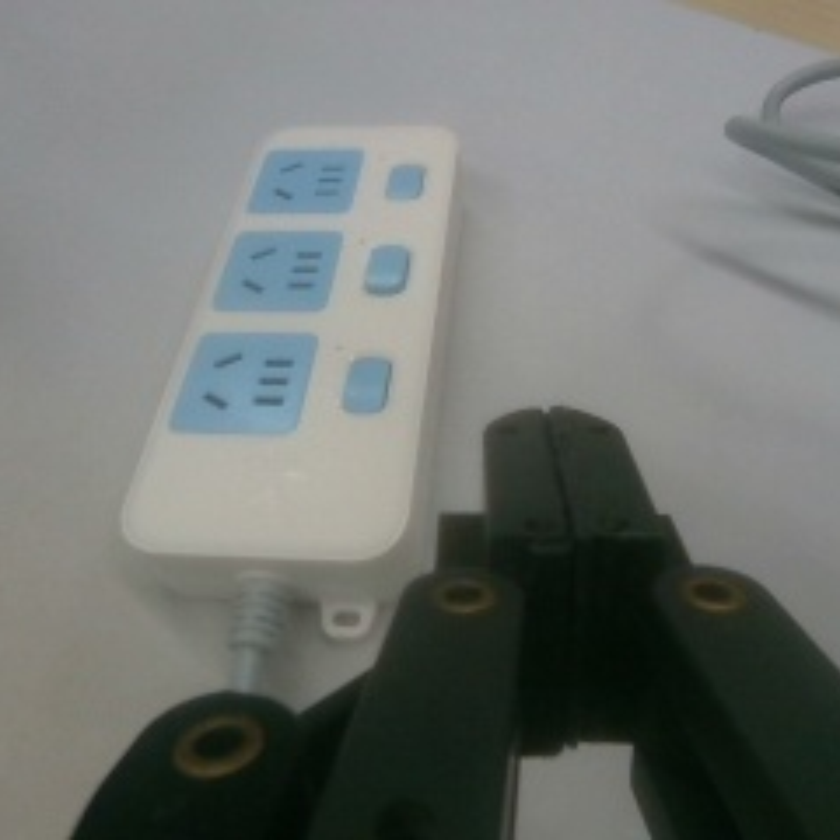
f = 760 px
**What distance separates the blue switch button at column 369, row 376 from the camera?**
~0.203 meters

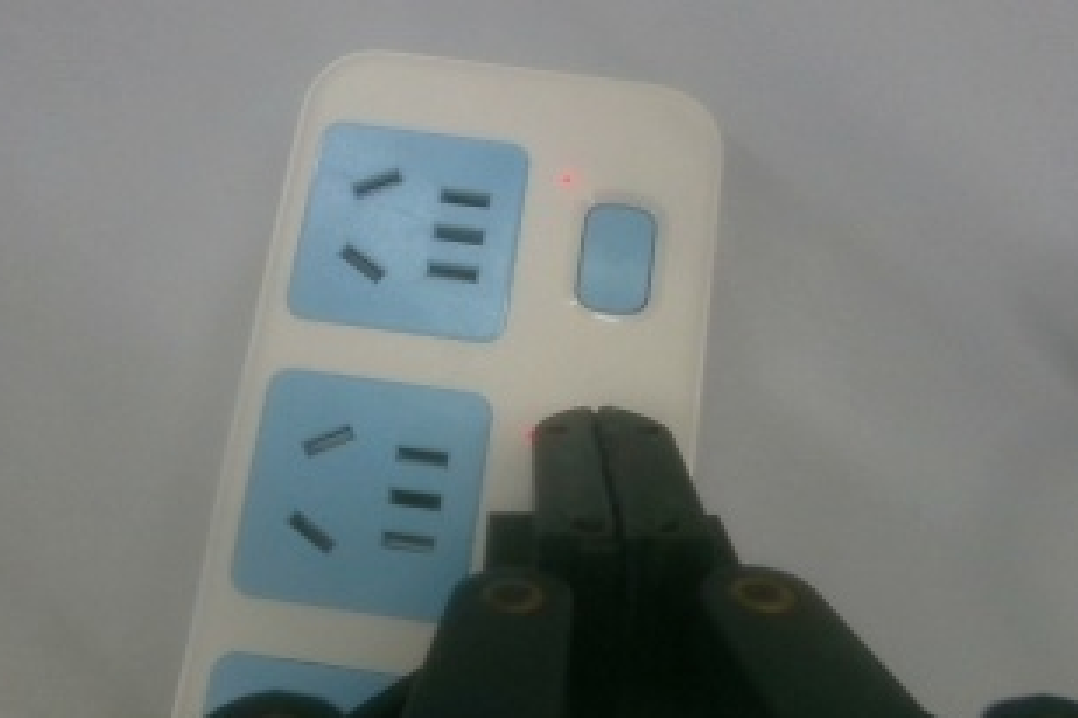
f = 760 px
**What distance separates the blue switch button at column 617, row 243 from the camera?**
~0.123 meters

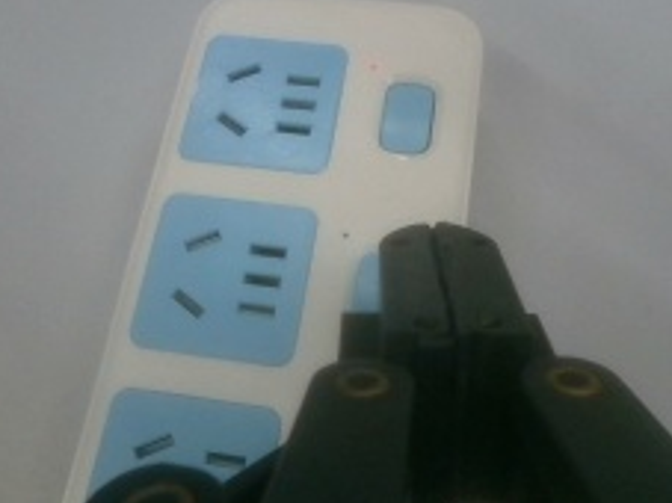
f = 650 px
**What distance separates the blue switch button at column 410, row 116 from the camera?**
~0.148 meters

